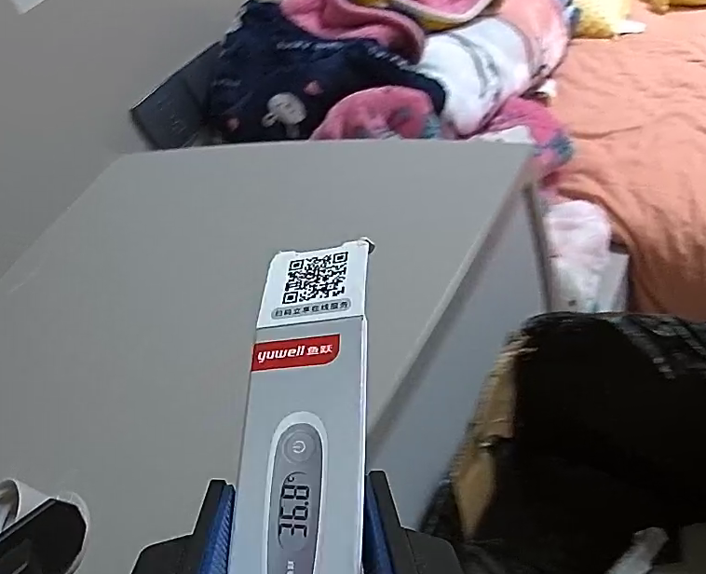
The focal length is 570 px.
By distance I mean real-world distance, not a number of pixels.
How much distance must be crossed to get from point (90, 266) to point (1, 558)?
0.382 metres

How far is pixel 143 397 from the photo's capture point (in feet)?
1.022

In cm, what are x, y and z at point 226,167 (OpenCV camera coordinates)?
(-10.9, -10.6, 48.6)

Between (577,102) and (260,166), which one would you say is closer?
(260,166)

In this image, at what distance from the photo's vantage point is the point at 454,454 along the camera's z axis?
32.8cm

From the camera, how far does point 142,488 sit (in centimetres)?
26.1

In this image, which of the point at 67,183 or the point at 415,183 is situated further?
the point at 67,183

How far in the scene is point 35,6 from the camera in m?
0.515

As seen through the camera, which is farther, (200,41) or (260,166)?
(200,41)

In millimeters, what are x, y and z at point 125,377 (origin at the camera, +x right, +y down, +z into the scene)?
(-140, 55, 330)

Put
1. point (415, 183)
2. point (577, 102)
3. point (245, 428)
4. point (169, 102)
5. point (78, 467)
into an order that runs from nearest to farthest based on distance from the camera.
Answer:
point (245, 428), point (78, 467), point (415, 183), point (169, 102), point (577, 102)

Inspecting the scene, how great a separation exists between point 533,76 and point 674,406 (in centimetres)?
63.5

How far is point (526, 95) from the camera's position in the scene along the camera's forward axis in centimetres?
85.9

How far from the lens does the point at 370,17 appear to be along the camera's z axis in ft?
1.944

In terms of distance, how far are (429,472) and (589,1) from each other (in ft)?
3.802

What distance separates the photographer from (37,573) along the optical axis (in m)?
0.118

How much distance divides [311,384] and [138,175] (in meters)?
0.515

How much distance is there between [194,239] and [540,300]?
0.263 metres

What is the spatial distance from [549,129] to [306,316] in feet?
2.205

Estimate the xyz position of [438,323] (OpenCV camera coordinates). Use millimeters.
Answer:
(42, 17, 277)

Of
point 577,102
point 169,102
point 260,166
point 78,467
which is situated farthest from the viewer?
point 577,102

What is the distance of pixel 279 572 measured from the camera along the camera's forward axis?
9.5cm

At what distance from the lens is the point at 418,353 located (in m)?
0.267
